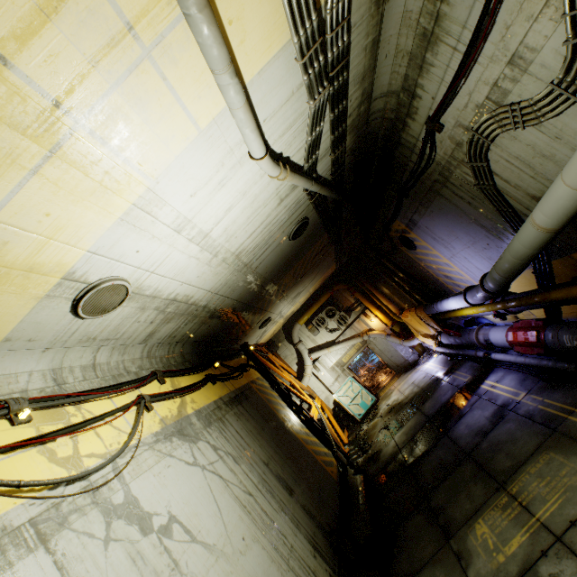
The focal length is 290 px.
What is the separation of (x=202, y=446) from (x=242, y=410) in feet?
8.86

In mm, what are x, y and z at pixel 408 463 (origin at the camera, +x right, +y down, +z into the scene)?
(3722, 5423, 8922)

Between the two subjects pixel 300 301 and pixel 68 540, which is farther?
pixel 300 301

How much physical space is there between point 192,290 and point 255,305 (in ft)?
15.0

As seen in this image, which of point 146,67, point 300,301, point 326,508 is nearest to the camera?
point 146,67

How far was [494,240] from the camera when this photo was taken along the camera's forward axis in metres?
7.48

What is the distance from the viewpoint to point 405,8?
15.1ft

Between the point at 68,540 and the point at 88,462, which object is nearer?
the point at 68,540

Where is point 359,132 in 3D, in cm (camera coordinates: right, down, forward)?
(170, -375, 695)

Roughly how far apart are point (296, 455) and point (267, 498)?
9.32 feet

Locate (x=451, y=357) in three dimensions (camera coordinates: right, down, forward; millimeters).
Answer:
(7130, 3022, 12641)

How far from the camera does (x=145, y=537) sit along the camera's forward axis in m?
3.69

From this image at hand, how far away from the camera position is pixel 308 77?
4.12 meters

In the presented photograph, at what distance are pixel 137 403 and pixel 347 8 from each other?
274 inches

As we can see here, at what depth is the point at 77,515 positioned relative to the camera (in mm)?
3324

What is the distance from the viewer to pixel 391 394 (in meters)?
15.6

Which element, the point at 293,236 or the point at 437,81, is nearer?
the point at 437,81

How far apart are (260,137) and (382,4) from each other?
2.88 metres

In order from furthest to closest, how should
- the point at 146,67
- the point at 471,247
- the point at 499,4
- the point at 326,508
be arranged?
the point at 471,247
the point at 326,508
the point at 499,4
the point at 146,67

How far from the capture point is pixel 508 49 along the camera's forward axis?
13.4 ft

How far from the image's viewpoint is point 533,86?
420 centimetres

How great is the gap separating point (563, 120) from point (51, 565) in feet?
27.4

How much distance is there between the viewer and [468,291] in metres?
8.34
